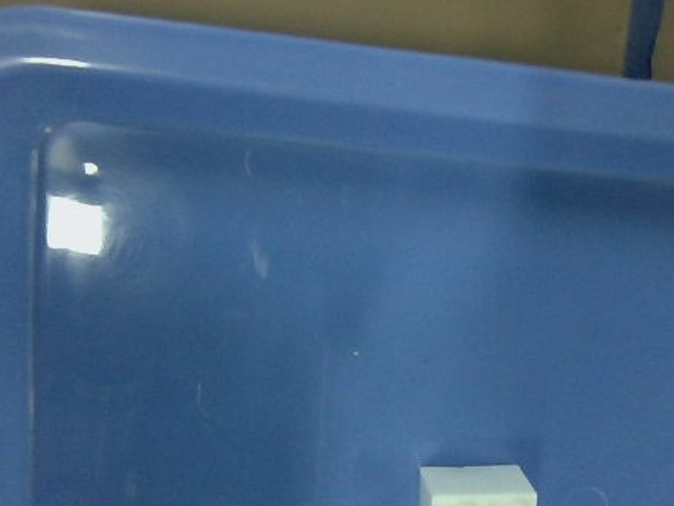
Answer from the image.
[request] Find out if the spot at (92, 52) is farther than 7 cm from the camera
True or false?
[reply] true
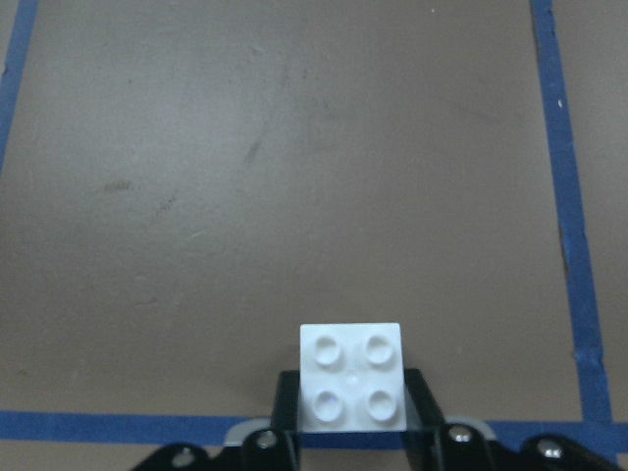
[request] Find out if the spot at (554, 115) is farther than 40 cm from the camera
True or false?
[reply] false
